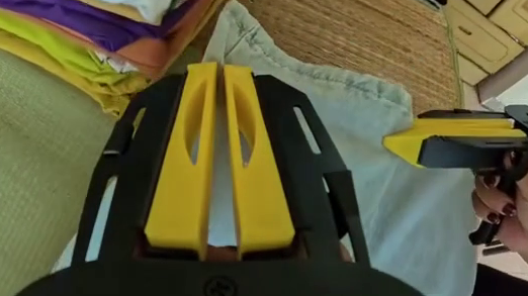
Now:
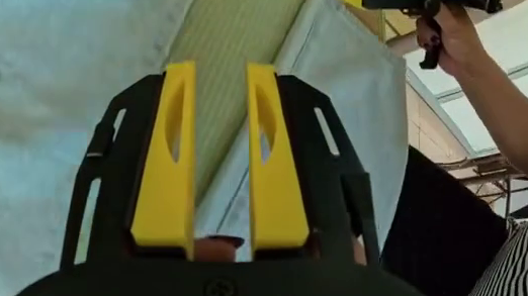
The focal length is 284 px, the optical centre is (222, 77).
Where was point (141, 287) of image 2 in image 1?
on the gripper
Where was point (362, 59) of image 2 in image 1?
[444, 197]
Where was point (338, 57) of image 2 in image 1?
[417, 209]
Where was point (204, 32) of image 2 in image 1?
hidden
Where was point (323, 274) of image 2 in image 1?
on the gripper
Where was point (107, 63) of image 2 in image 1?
hidden
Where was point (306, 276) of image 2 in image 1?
on the gripper
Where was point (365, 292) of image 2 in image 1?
on the gripper
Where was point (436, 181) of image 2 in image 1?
out of view
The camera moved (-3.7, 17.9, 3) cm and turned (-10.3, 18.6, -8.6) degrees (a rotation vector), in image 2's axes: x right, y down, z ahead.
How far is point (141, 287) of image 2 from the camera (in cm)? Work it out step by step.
In image 1: it moves with the camera, so can't triangulate
Depth ≈ 4.7 cm
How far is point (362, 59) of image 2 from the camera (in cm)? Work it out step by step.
In image 1: (444, 197)
Lens distortion: too large to triangulate
Depth ≈ 41.3 cm
